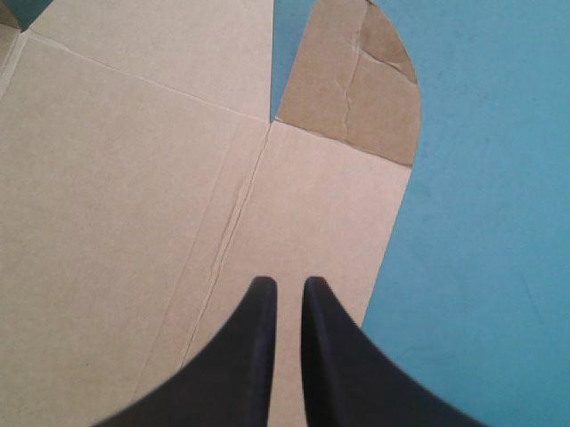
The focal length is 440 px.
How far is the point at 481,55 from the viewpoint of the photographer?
11.90 inches

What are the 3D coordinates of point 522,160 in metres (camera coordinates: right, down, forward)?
(0.157, -0.021, 0.293)

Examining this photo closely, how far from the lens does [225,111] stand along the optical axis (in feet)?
0.991

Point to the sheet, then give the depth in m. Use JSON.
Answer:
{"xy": [499, 222], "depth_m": 0.288}

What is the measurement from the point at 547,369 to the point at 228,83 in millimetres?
276

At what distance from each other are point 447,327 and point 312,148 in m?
0.144

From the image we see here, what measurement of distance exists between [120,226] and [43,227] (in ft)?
0.167

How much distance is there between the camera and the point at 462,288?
0.283 m

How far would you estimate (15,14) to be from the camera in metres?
0.311

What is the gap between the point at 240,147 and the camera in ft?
0.980

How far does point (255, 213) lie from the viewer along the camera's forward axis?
293mm

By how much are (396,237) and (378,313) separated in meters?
0.050

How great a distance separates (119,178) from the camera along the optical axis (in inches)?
11.72

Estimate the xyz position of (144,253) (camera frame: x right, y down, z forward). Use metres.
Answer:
(-0.092, 0.040, 0.291)

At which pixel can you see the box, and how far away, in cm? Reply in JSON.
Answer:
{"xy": [134, 178], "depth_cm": 29.8}

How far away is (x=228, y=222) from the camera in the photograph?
0.960 feet
